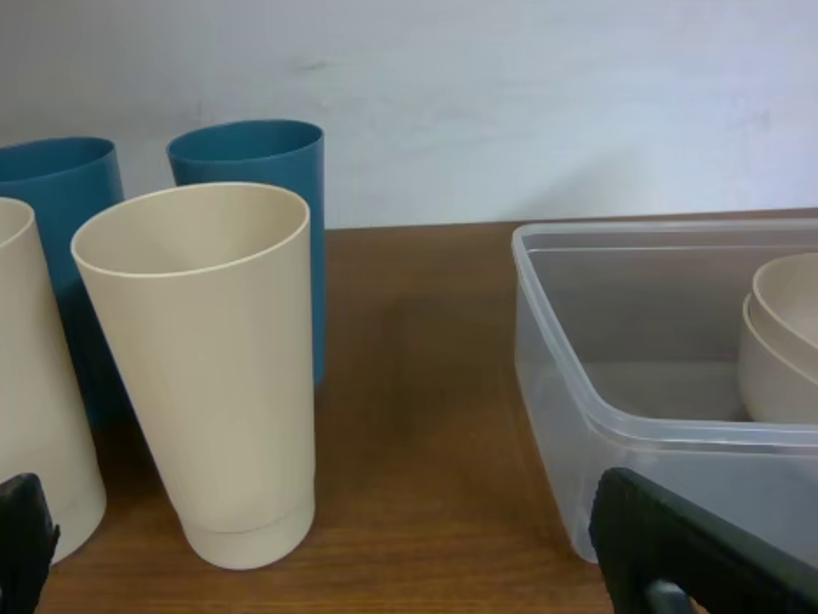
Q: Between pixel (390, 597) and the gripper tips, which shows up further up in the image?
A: The gripper tips
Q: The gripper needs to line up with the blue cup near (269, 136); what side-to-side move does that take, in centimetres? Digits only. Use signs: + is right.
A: -3.6
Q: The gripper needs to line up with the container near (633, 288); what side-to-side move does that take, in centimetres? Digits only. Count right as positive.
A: 19.7
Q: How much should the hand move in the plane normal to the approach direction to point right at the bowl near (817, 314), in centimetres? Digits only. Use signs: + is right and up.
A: [29.9, -8.6]
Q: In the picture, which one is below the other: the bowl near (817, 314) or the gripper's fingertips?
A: The gripper's fingertips
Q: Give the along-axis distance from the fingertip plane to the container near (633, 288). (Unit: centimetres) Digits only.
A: 26.0
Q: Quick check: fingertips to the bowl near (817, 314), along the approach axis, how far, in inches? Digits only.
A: 9.2
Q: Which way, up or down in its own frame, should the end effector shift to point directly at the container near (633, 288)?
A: down
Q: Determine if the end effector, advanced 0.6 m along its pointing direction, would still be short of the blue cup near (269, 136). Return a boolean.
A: False
